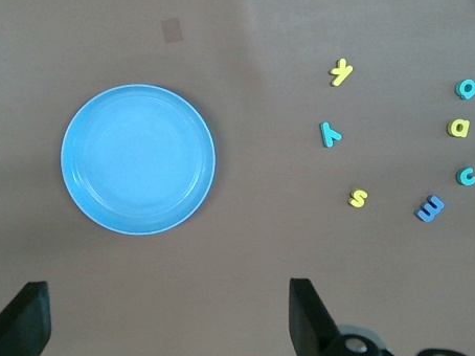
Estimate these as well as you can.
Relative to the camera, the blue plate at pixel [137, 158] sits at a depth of 54.3 cm.
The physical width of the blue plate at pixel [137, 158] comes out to 20.0 cm.
